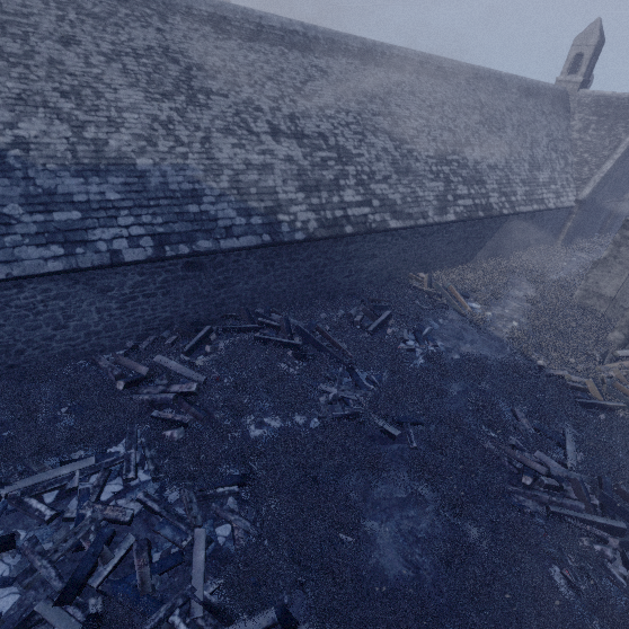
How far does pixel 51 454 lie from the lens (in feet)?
23.9

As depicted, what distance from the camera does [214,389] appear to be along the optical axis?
932 cm

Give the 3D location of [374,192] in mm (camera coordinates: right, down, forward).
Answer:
(2340, -4679, 13851)

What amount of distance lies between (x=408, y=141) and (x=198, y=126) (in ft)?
30.3

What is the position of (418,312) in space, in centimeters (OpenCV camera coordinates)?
(394, -5, 1341)

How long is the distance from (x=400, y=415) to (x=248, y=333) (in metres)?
5.34

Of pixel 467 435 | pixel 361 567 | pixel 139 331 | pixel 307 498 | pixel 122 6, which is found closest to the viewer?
pixel 361 567

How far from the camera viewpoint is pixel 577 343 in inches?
516

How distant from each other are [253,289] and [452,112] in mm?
14574

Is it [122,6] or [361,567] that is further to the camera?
[122,6]

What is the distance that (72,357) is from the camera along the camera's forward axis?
383 inches

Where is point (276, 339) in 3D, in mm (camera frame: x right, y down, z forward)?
(-1118, 778, 10908)

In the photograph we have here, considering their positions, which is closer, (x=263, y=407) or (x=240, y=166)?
(x=263, y=407)

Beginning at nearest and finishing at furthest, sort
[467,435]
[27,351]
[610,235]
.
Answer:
[467,435] → [27,351] → [610,235]

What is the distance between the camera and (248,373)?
9856 millimetres

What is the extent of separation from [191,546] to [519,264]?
756 inches

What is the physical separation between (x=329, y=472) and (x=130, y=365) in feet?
18.8

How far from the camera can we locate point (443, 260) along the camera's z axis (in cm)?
1711

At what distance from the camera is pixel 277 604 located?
5576 mm

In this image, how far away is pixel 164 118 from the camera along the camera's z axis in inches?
420

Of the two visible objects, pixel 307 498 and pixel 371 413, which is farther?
pixel 371 413

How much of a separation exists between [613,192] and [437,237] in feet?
58.1

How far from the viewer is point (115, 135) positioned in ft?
32.4
